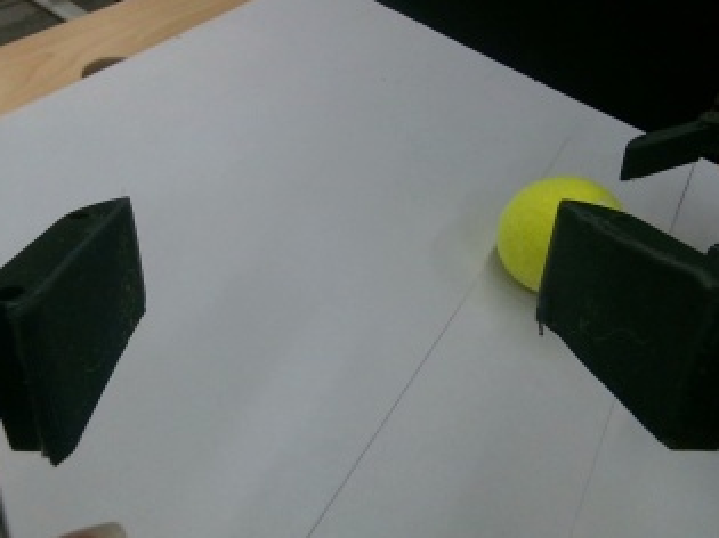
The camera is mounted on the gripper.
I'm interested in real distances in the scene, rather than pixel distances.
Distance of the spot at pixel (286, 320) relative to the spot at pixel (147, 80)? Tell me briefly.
I'd say 0.224 m.

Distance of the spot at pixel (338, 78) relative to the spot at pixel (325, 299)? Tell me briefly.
I'd say 0.220 m.

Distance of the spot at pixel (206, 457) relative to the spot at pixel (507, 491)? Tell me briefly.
I'd say 0.136 m.

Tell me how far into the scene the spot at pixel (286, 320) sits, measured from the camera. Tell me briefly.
Looks like 0.256 m.

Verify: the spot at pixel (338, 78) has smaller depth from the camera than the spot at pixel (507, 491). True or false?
False

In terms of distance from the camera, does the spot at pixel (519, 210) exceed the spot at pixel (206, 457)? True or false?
True

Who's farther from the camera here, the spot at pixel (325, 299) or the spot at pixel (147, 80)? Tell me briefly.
The spot at pixel (147, 80) is further away.

